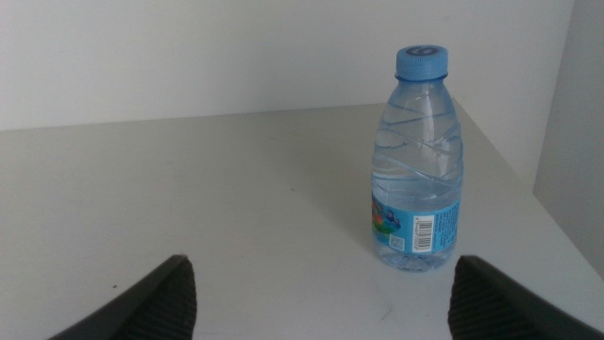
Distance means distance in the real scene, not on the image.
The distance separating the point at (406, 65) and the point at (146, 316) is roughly 22.6 centimetres.
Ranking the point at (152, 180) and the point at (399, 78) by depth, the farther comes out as the point at (152, 180).
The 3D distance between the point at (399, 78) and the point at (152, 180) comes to 32.4 centimetres.
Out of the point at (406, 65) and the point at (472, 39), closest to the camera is the point at (406, 65).
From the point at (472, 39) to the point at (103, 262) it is 52.1 centimetres.
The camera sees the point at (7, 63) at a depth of 59.4 centimetres.
